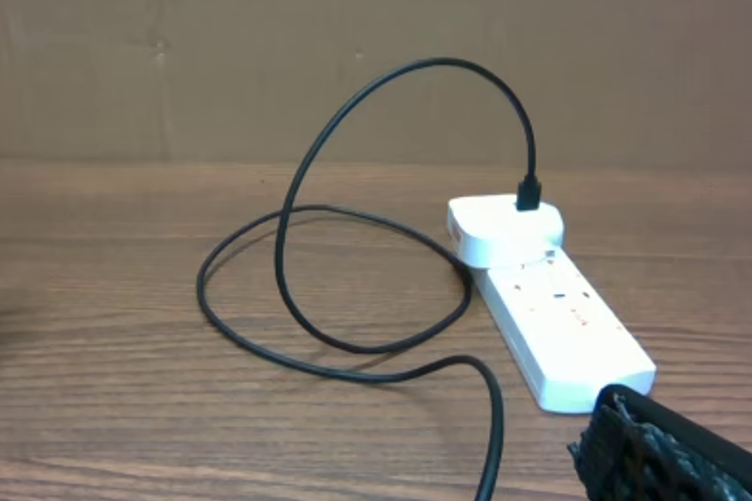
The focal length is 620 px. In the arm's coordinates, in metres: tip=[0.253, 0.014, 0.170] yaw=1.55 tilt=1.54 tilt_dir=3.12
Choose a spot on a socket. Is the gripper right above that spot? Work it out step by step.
Socket: pixel (553, 314)
Spot straight below the gripper: below the picture
Gap right in the picture ≈ 0.151 m
Gap up in the picture ≈ 0.223 m
Picture right, in the arm's axes = (cos(yaw), sin(yaw)) = (cos(1.55), sin(1.55)) = (0.021, 1.000)
Picture up, in the arm's axes = (-sin(yaw), cos(yaw)) = (-1.000, 0.021)
Move = gap right * picture right + gap up * picture up = 0.151 * (0.021, 1.000) + 0.223 * (-1.000, 0.021) = (-0.220, 0.156) m
New position = tip + move = (0.253, 0.014) + (-0.220, 0.156) = (0.033, 0.170) m
Length of the move = sqrt((-0.220)^2 + 0.156^2) = 0.270 m
Lined up (within 0.02 m)? 0.270 >= 0.02, so no
